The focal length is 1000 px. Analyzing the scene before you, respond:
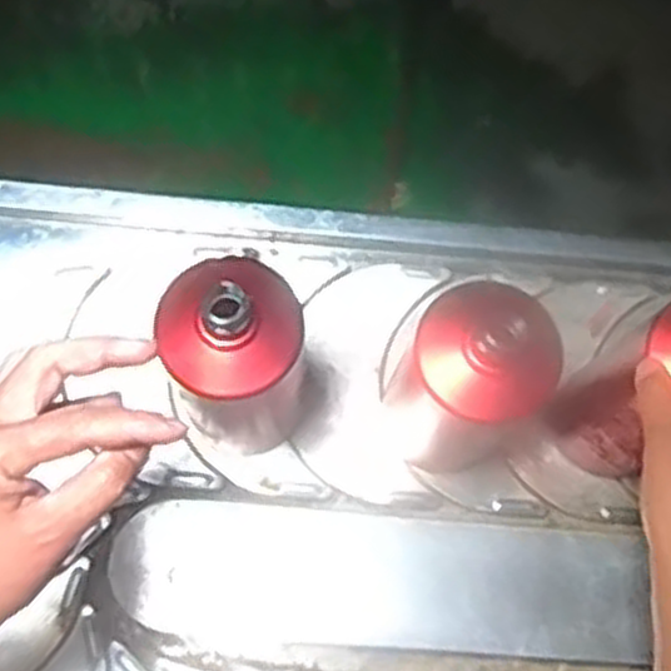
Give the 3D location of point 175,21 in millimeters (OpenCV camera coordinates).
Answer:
(-244, -478, 1529)

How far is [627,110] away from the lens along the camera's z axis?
1501 millimetres

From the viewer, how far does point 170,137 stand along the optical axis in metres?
1.562

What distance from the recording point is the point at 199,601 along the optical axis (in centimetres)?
67.0

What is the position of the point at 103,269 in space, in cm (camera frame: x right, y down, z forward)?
(-16.8, -4.7, 72.3)

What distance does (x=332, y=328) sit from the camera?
0.721 metres

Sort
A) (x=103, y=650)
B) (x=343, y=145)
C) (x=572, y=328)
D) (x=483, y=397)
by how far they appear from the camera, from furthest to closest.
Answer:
(x=343, y=145) → (x=572, y=328) → (x=103, y=650) → (x=483, y=397)

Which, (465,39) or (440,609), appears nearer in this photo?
(440,609)

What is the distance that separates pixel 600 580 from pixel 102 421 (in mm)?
395

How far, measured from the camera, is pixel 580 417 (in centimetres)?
63.5

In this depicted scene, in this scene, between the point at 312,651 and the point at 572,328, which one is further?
the point at 572,328

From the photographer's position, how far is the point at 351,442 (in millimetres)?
699

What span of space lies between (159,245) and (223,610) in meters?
0.265

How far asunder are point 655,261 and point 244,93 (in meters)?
0.972

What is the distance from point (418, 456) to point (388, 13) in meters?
1.059

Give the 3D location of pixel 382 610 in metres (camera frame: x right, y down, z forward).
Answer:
(0.031, 0.184, 0.670)

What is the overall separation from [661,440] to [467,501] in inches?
9.07

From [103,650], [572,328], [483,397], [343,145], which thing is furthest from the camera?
[343,145]

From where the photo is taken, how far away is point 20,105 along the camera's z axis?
1.515m

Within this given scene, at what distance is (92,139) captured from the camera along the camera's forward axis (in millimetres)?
1541

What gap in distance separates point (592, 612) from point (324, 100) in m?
1.077

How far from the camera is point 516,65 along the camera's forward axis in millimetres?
1588

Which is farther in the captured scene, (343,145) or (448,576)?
(343,145)
